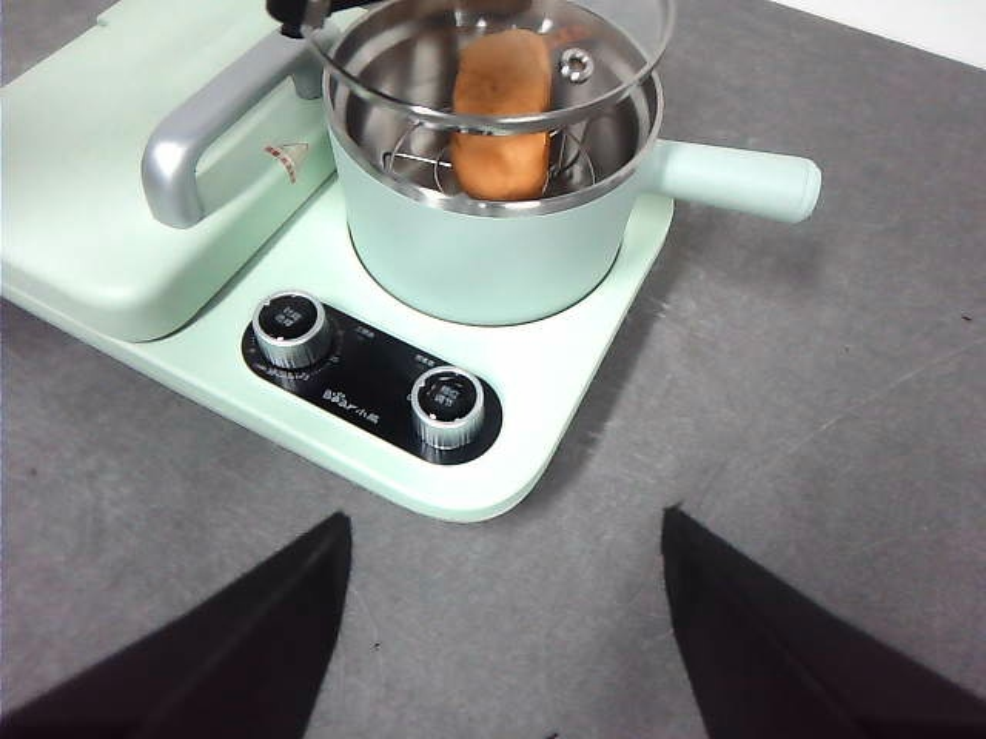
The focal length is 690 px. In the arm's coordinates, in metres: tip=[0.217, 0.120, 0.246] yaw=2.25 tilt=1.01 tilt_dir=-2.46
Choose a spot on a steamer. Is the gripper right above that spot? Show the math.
Steamer: pixel (489, 230)
Spot straight below the gripper: below the picture
Error right in the picture ≈ -0.008 m
Error up in the picture ≈ 0.173 m
Picture right, in the arm's axes = (cos(yaw), sin(yaw)) = (cos(2.25), sin(2.25)) = (-0.628, 0.778)
Picture up, in the arm's axes = (-sin(yaw), cos(yaw)) = (-0.778, -0.628)
Move = error right × picture right + error up × picture up = -0.008 × (-0.628, 0.778) + 0.173 × (-0.778, -0.628) = (-0.130, -0.115) m
New position = tip + move = (0.217, 0.120) + (-0.130, -0.115) = (0.087, 0.005) m
Length of the move = √((-0.130)² + (-0.115)²) = 0.174 m
Lined up (within 0.02 m)? 0.174 ≥ 0.02, so no
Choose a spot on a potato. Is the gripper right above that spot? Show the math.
Potato: pixel (503, 163)
Spot straight below the gripper: below the picture
Error right in the picture ≈ -0.002 m
Error up in the picture ≈ 0.222 m
Picture right, in the arm's axes = (cos(yaw), sin(yaw)) = (cos(2.25), sin(2.25)) = (-0.628, 0.778)
Picture up, in the arm's axes = (-sin(yaw), cos(yaw)) = (-0.778, -0.628)
Move = error right × picture right + error up × picture up = -0.002 × (-0.628, 0.778) + 0.222 × (-0.778, -0.628) = (-0.171, -0.141) m
New position = tip + move = (0.217, 0.120) + (-0.171, -0.141) = (0.046, -0.021) m
Length of the move = √((-0.171)² + (-0.141)²) = 0.222 m
Lined up (within 0.02 m)? 0.222 ≥ 0.02, so no
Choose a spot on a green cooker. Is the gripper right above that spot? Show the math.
Green cooker: pixel (533, 408)
Spot straight below the gripper: below the picture
Error right in the picture ≈ 0.014 m
Error up in the picture ≈ 0.132 m
Picture right, in the arm's axes = (cos(yaw), sin(yaw)) = (cos(2.25), sin(2.25)) = (-0.628, 0.778)
Picture up, in the arm's axes = (-sin(yaw), cos(yaw)) = (-0.778, -0.628)
Move = error right × picture right + error up × picture up = 0.014 × (-0.628, 0.778) + 0.132 × (-0.778, -0.628) = (-0.111, -0.072) m
New position = tip + move = (0.217, 0.120) + (-0.111, -0.072) = (0.106, 0.048) m
Length of the move = √((-0.111)² + (-0.072)²) = 0.132 m
Lined up (within 0.02 m)? 0.132 ≥ 0.02, so no
